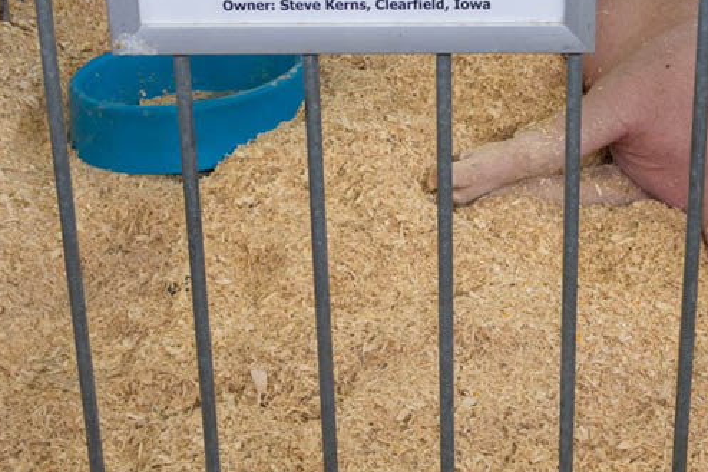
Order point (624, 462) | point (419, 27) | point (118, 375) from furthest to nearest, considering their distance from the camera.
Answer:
point (118, 375) → point (624, 462) → point (419, 27)

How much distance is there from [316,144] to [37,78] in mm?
2517

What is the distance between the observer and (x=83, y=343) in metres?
2.13

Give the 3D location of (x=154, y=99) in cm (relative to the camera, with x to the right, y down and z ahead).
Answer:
(-67, -46, 436)

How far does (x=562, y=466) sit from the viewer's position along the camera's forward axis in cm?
209

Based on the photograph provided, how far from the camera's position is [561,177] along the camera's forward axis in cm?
378

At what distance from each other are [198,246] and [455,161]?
5.95 ft

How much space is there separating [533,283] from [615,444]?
700 mm

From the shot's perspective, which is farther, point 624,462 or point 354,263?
point 354,263

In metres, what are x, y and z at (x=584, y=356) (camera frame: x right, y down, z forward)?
(0.51, 0.27, 2.84)

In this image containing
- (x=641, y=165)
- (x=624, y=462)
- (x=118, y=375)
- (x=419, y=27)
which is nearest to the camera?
(x=419, y=27)

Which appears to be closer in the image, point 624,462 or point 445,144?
point 445,144

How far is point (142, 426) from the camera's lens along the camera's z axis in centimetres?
269

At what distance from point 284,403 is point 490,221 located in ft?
3.35

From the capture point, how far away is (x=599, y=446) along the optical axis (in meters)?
2.53

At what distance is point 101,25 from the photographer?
182 inches

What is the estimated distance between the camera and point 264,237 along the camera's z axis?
132 inches

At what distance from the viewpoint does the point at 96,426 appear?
7.11 feet

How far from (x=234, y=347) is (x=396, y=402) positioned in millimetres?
473

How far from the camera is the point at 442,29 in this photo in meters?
1.83

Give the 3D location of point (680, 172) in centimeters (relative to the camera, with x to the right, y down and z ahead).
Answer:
(95, -18, 367)

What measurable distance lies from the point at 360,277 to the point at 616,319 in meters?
0.64

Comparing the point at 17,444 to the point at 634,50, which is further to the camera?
the point at 634,50
